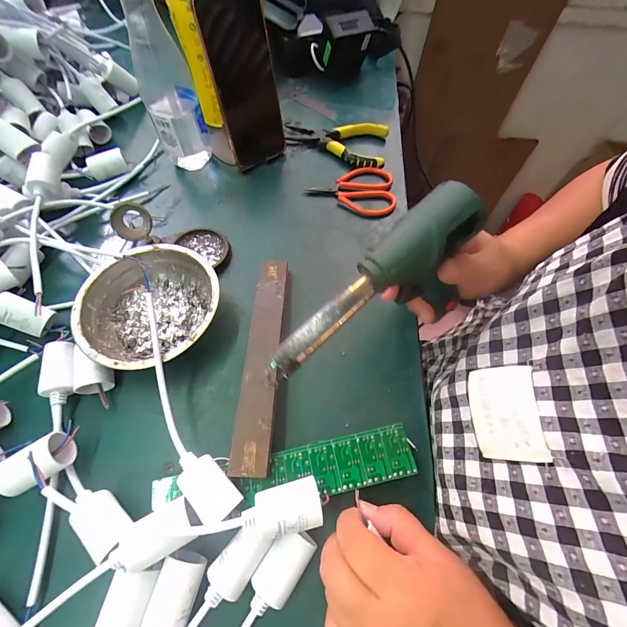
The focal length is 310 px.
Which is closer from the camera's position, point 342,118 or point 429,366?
point 429,366

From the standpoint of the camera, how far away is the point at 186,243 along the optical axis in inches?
14.25

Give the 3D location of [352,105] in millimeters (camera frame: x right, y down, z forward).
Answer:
(58, -308, 460)

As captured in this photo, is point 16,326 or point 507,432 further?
point 16,326

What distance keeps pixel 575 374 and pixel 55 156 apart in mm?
543

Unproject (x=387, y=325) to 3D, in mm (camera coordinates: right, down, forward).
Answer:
(77, 12, 322)

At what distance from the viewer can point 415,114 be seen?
68.3cm

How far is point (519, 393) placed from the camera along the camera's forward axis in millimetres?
196

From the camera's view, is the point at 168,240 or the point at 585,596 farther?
the point at 168,240

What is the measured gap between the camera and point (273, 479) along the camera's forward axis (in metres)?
0.246

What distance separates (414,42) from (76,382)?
2.302 ft

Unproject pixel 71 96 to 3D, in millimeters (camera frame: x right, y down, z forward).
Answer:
(-337, -302, 433)

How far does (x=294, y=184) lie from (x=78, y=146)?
0.282 metres

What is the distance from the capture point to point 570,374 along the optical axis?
18.2cm

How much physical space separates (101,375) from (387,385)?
257mm

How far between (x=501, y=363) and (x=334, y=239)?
0.234 m

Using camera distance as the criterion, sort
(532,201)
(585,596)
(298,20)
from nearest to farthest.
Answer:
(585,596) < (298,20) < (532,201)

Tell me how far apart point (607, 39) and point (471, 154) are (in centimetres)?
31.4

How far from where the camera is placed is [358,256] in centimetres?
37.1

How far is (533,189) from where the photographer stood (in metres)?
0.891

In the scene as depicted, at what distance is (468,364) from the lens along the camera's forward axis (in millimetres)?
231

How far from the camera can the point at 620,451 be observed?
15.7 centimetres

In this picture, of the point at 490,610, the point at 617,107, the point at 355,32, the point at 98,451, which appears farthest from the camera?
the point at 617,107
